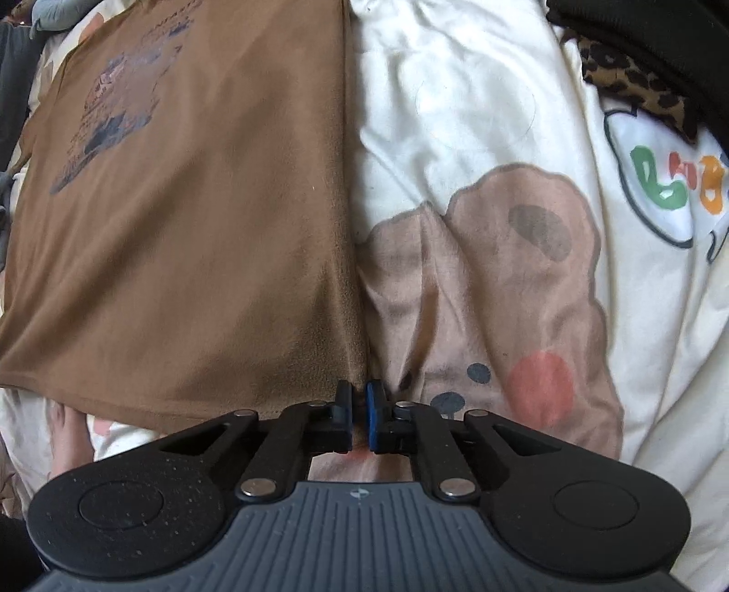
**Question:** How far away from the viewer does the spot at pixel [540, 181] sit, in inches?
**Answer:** It's about 5.7 inches away.

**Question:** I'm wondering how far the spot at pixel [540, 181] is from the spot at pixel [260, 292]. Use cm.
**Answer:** Approximately 14.9 centimeters.

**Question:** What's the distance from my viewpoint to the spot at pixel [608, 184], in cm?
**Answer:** Around 12.8 centimeters.

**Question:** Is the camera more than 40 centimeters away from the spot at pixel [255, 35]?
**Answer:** No.

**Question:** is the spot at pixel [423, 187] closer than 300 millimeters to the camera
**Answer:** Yes.

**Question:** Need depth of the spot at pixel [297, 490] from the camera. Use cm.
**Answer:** It's roughly 5.6 centimeters from the lens.

